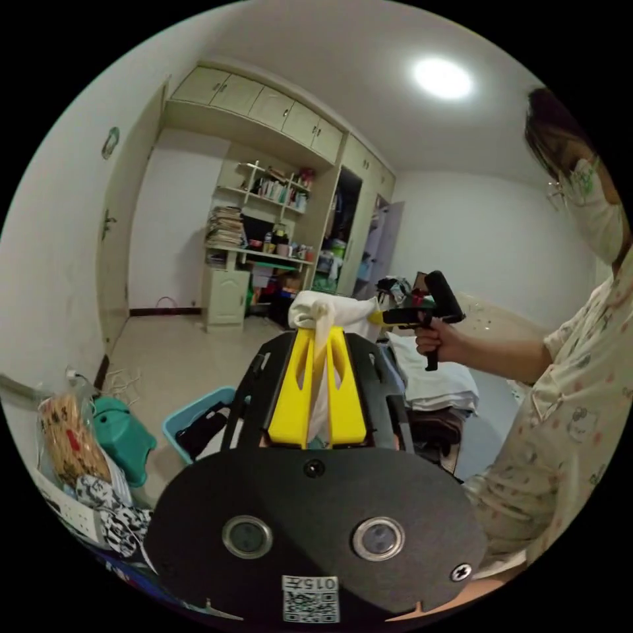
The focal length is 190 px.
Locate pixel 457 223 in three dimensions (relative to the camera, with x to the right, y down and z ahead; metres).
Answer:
(2.588, -1.837, 2.536)

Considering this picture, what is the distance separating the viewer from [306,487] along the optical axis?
0.132ft

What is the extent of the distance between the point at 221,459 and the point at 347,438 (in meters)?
0.045

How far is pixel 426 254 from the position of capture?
3054mm

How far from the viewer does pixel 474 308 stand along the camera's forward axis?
2.514 meters

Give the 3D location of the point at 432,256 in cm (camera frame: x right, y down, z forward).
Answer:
(217.2, -124.4, 297.3)

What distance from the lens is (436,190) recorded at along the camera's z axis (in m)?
2.697

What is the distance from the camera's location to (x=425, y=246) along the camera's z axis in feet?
10.013

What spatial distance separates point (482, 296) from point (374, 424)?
145.14 inches

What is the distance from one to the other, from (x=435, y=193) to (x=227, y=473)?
14.672 ft

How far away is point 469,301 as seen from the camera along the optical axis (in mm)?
2567

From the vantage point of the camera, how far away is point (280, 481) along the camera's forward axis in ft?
0.136

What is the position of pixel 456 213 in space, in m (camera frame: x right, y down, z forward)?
(2.598, -2.047, 2.514)

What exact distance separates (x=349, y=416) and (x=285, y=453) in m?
0.029

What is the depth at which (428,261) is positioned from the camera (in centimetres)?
304.0

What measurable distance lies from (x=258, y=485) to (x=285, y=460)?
0.038 feet

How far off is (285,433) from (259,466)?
0.69 inches

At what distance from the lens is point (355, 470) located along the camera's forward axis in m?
0.045
